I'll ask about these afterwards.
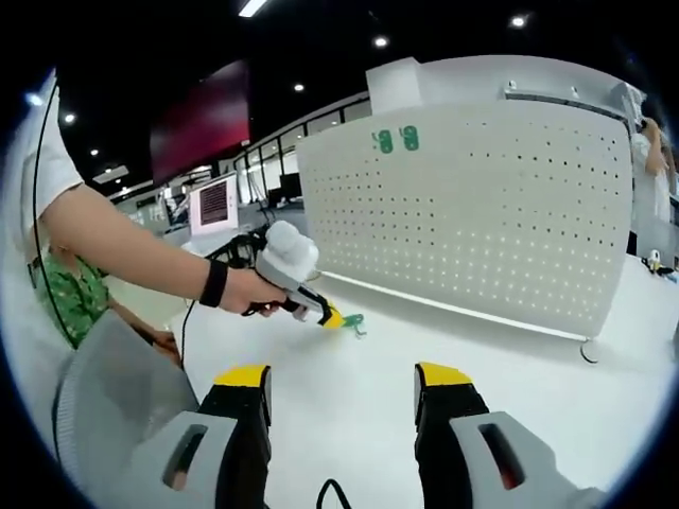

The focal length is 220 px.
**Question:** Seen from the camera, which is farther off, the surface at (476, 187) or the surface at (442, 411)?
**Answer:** The surface at (476, 187)

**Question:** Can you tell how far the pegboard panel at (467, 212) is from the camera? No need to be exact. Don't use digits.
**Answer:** Twelve inches

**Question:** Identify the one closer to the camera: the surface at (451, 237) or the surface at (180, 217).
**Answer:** The surface at (451, 237)

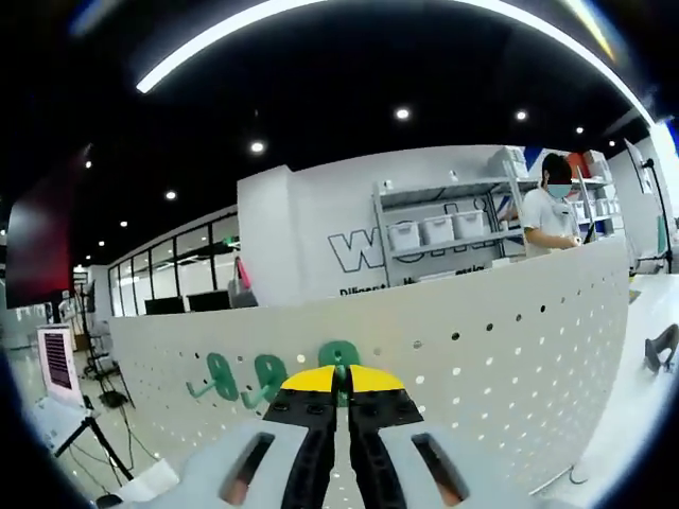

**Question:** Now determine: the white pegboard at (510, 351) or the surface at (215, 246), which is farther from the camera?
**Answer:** The surface at (215, 246)

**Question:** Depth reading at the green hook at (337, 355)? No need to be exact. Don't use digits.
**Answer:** Five inches

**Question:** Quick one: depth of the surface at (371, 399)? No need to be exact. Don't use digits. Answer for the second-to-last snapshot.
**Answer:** Ten inches

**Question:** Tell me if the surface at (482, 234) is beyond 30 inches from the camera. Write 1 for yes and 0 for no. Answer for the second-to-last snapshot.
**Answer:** 0

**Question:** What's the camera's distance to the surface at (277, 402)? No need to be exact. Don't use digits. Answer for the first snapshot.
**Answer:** Ten inches

